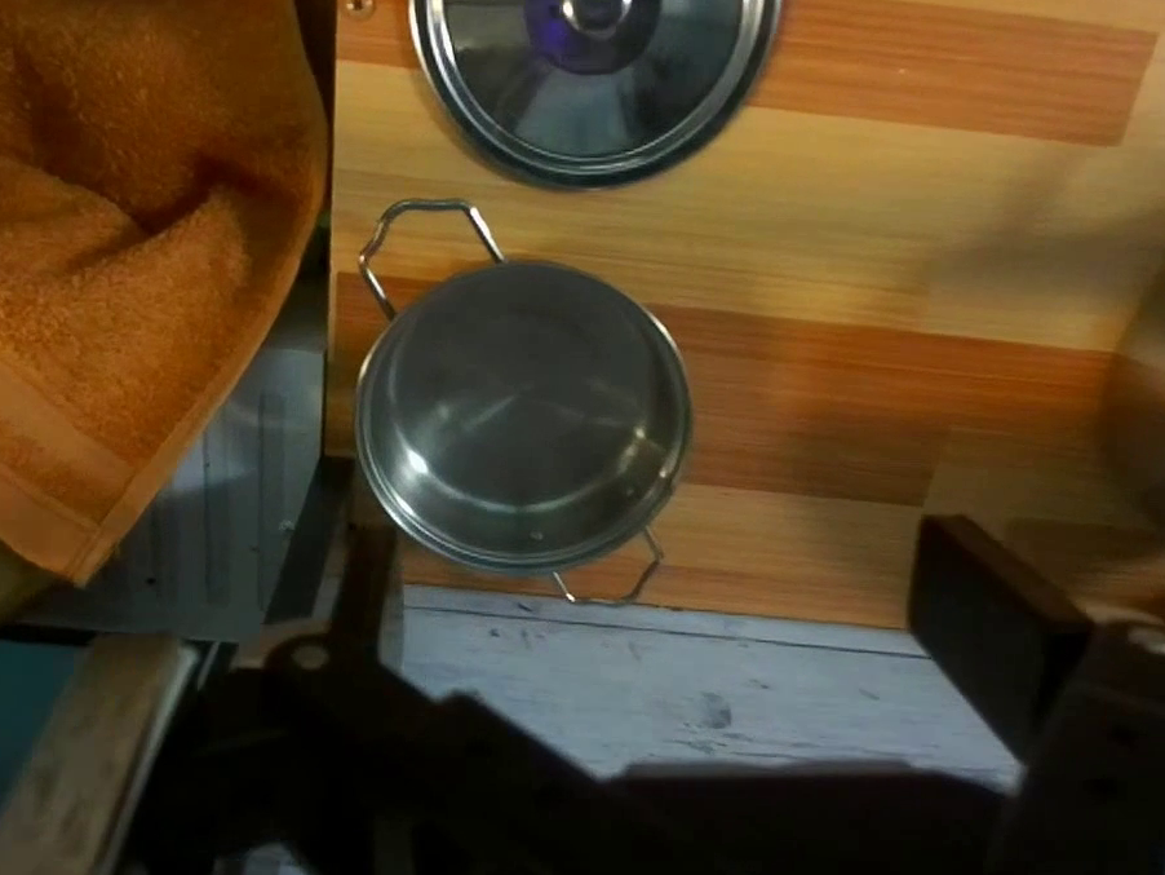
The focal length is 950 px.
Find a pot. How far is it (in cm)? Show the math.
Location: (522, 423)
Edge pixels: (370, 352), (686, 456)
Span in pixels = √((686 − 370)² + (456 − 352)²) = 333 px
Physical span ≈ 10.2 cm
Distance = focal length × physical span ÷ span in pixels = 950 × 10.2 ÷ 333 = 29.1 cm
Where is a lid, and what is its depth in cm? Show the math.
Location: (590, 80)
Edge pixels: (435, 89), (748, 89)
Span in pixels = 748 − 435 = 313 px
Physical span ≈ 8.5 cm
Distance = focal length × physical span ÷ span in pixels = 950 × 8.5 ÷ 313 = 25.8 cm
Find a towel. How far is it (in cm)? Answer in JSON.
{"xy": [5, 171], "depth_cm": 31.6}
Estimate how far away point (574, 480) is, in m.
0.307
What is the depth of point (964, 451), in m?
0.302
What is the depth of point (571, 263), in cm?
28.0
